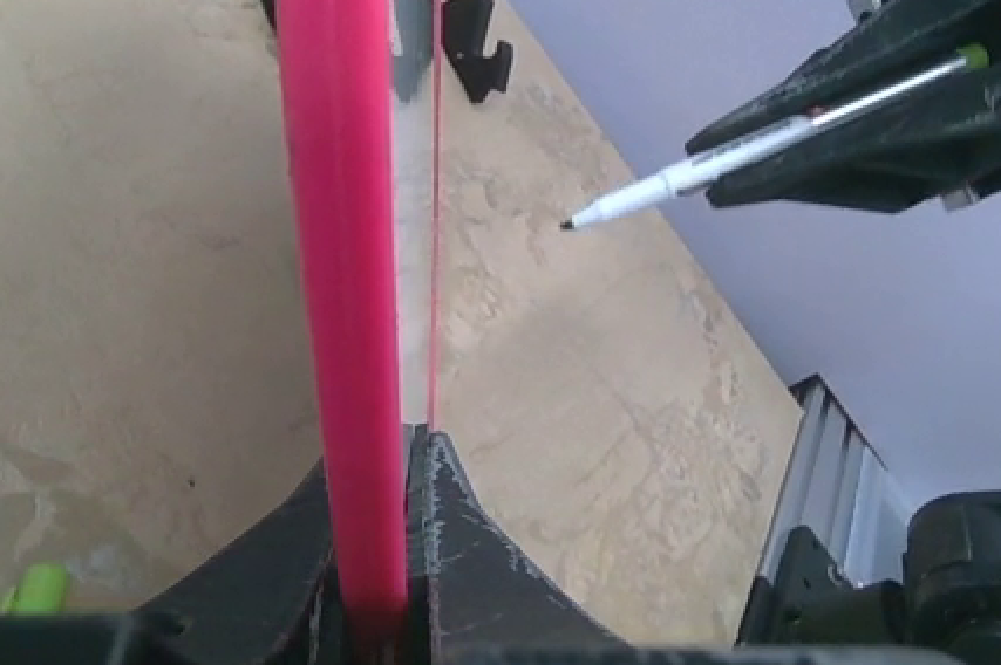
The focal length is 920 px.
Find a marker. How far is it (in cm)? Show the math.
Location: (695, 174)
Edge pixels: (566, 228), (982, 50)
Size in the image = √((982 − 566)² + (228 − 50)²) = 452 px
Physical size ≈ 12.7 cm
Depth = focal length × physical size ÷ size in the image = 920 × 12.7 ÷ 452 = 25.8 cm
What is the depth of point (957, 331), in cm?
68.8
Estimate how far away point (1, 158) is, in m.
0.316
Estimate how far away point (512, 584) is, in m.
0.084
